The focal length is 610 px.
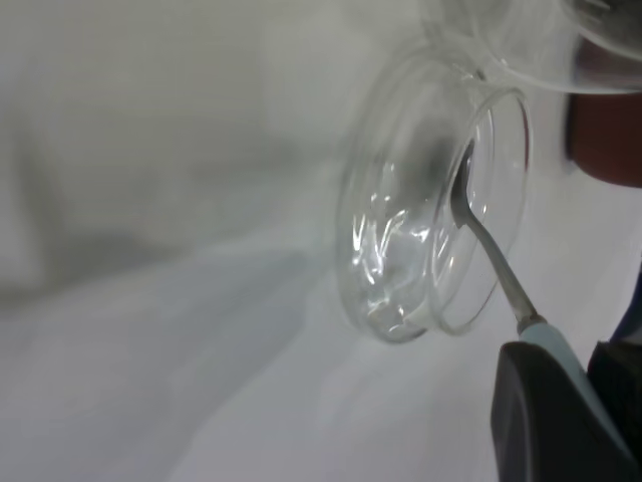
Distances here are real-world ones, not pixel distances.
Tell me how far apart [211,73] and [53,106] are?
32mm

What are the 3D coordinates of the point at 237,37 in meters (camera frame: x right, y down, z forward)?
(-0.017, -0.040, 0.118)

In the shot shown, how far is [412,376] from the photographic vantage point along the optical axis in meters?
0.238

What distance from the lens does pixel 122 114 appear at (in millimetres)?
101

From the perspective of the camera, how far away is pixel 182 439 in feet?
0.438

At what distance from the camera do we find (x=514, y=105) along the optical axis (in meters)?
0.254

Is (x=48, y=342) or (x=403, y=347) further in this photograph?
(x=403, y=347)

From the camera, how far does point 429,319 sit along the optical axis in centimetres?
23.7

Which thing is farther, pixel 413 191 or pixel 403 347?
pixel 403 347

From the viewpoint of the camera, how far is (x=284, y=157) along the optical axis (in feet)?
0.453

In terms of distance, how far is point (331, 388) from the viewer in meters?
0.185

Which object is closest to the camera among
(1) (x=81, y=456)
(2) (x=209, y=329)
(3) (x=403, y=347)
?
(1) (x=81, y=456)

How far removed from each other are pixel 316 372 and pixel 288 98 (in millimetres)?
79

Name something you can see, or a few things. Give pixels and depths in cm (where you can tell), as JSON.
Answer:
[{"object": "lid", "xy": [401, 302], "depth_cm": 21.0}, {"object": "spoon", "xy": [493, 261]}]

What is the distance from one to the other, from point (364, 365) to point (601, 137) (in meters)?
0.196

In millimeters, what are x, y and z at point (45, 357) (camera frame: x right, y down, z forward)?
(-46, 18, 100)

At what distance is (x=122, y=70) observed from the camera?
0.325 feet

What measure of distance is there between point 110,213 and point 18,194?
1.6 cm
